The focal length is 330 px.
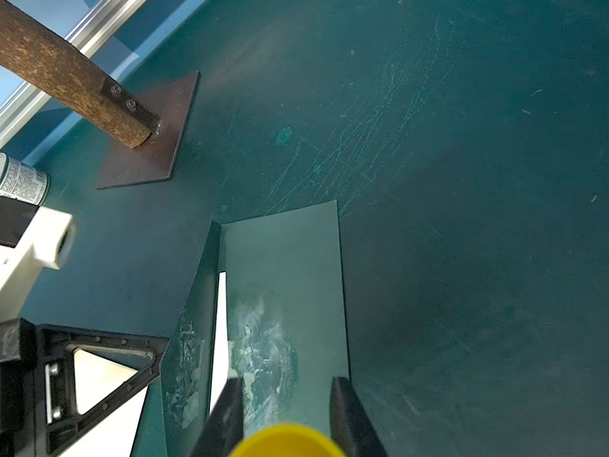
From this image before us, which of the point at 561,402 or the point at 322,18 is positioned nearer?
the point at 561,402

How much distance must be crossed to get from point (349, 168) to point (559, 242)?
5.57 inches

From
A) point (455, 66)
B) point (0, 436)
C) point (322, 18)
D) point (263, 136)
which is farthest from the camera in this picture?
point (322, 18)

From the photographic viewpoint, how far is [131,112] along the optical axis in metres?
0.380

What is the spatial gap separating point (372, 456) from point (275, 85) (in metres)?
0.333

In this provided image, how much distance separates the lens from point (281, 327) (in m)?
0.253

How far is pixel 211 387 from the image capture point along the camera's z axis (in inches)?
10.20

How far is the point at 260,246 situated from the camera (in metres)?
0.285

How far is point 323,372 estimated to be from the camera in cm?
23.0

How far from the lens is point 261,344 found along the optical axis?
0.254 metres

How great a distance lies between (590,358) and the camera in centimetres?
18.4

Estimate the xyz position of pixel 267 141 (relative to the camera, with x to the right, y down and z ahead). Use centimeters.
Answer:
(-3.8, -8.1, 32.3)

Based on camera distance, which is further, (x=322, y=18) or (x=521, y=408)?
(x=322, y=18)

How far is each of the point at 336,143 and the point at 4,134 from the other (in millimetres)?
549

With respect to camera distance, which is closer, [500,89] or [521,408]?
[521,408]

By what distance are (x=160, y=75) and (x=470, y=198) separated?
0.430m

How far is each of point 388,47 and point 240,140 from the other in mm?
164

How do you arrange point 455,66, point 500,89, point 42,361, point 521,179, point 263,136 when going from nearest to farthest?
1. point 42,361
2. point 521,179
3. point 500,89
4. point 455,66
5. point 263,136

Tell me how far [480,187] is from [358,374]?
0.462 feet

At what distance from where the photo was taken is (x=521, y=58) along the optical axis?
249 millimetres

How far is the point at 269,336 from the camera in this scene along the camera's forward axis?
0.254 metres

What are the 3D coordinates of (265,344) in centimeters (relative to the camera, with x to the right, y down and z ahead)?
(-3.1, 8.1, 25.3)

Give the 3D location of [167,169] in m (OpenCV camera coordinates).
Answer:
(-0.161, -0.065, 0.370)
